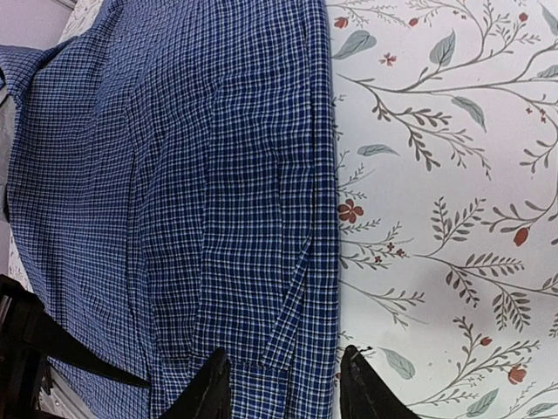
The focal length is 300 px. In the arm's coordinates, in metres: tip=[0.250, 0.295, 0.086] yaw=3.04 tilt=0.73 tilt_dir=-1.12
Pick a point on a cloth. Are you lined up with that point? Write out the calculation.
Cloth: at (171, 185)
Going straight down, the gripper lands at: (336, 319)
Offset right in the image ≈ -0.123 m
Offset up in the image ≈ 0.090 m
Image right, in the arm's axes = (cos(yaw), sin(yaw)) = (cos(3.04), sin(3.04)) = (-0.995, 0.101)
Image up, in the arm's axes = (-sin(yaw), cos(yaw)) = (-0.101, -0.995)
Move = offset right × image right + offset up × image up = -0.123 × (-0.995, 0.101) + 0.090 × (-0.101, -0.995) = (0.113, -0.102) m
Target = tip + move = (0.250, 0.295) + (0.113, -0.102) = (0.363, 0.193) m
Length of the move = √(0.113² + (-0.102)²) = 0.152 m
Lined up (within 0.02 m)? 0.152 ≥ 0.02, so no
